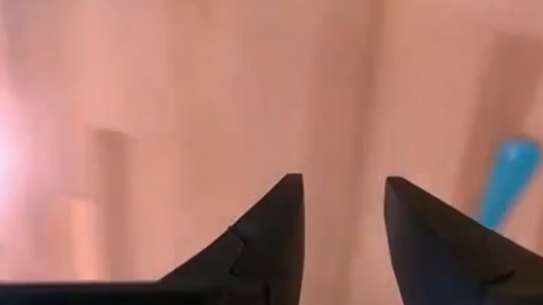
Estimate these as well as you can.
How far does the TCP still need to travel forward to reach the level of the teal-handled utensil at (519, 156) (centimetres)?
10.8

Lateral shift needed to align the end effector with the teal-handled utensil at (519, 156) (centimetres)?
right: 10.1

